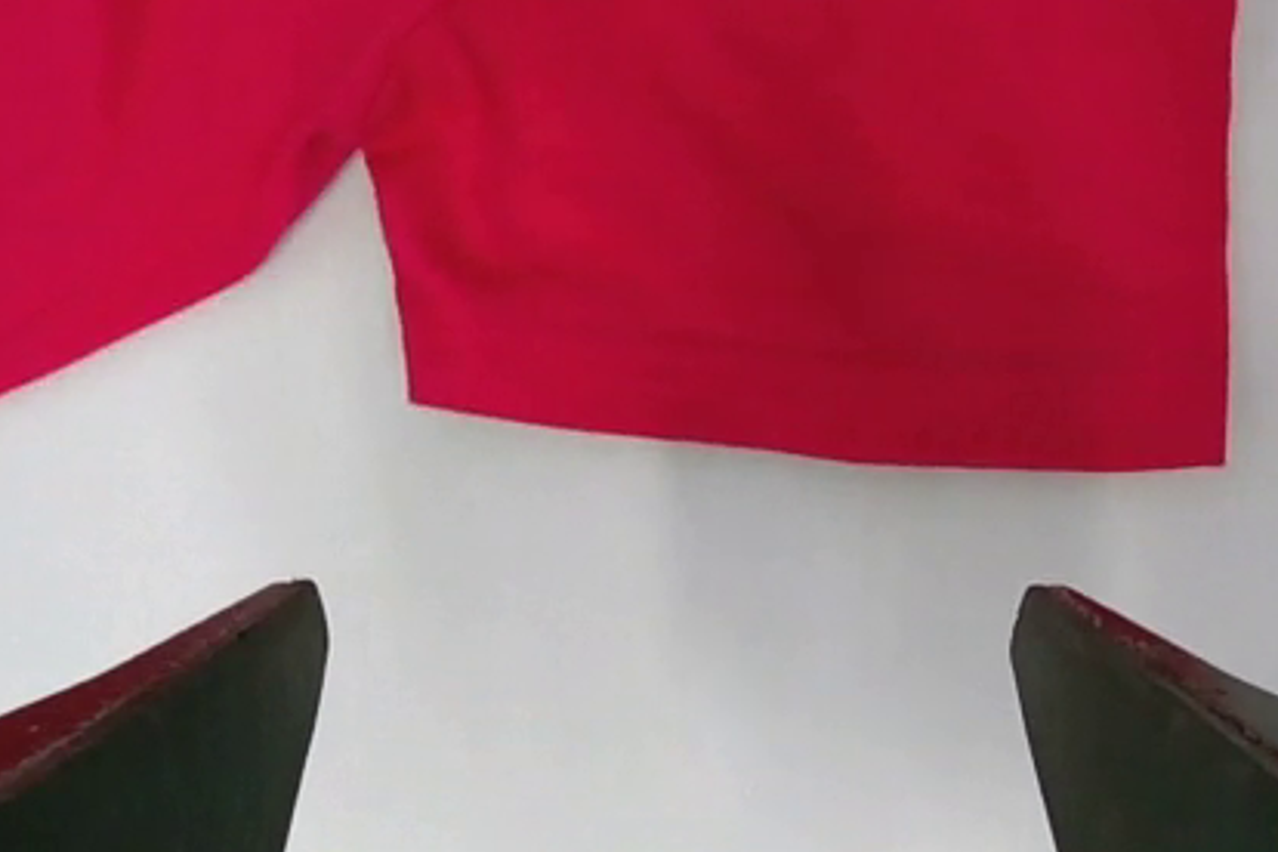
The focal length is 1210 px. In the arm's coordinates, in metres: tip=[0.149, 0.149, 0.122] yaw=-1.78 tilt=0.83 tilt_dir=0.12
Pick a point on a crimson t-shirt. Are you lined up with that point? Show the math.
Crimson t-shirt: at (770, 72)
Spot straight below the gripper: (845, 505)
Gap right in the picture ≈ -0.013 m
Gap up in the picture ≈ 0.086 m
Picture right, in the arm's axes = (cos(yaw), sin(yaw)) = (cos(-1.78), sin(-1.78)) = (-0.208, -0.978)
Picture up, in the arm's axes = (-sin(yaw), cos(yaw)) = (0.978, -0.208)
Move = gap right · picture right + gap up · picture up = -0.013 · (-0.208, -0.978) + 0.086 · (0.978, -0.208) = (0.087, -0.005) m
Goal = tip + move = (0.149, 0.149) + (0.087, -0.005) = (0.236, 0.144) m
Distance to move = √(0.087² + (-0.005)²) = 0.087 m
Lined up (within 0.02 m)? 0.087 ≥ 0.02, so no
